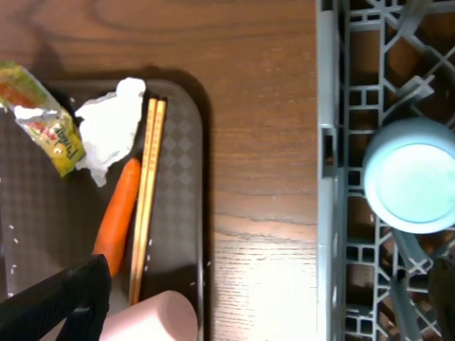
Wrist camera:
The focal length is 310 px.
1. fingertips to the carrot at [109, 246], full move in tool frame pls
The gripper should go 17.2 cm left, 13.4 cm down and 18.2 cm forward.
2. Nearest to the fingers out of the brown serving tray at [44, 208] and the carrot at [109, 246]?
Pretty sure it's the carrot.
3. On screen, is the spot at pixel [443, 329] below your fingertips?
Yes.
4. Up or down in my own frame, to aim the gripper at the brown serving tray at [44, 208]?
The gripper should go down.
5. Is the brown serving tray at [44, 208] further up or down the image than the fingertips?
The brown serving tray at [44, 208] is further up in the image.
